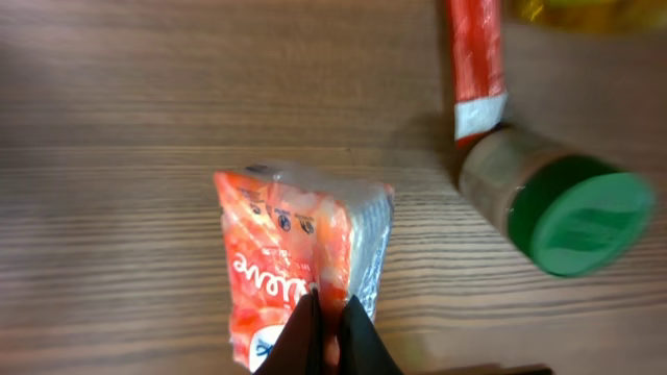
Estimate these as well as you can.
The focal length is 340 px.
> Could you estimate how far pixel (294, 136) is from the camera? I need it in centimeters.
21.6
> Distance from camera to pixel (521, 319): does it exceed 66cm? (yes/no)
No.
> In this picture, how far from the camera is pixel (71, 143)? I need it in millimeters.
197
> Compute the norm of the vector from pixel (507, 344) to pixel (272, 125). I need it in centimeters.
32.4
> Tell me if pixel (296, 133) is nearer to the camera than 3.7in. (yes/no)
No.
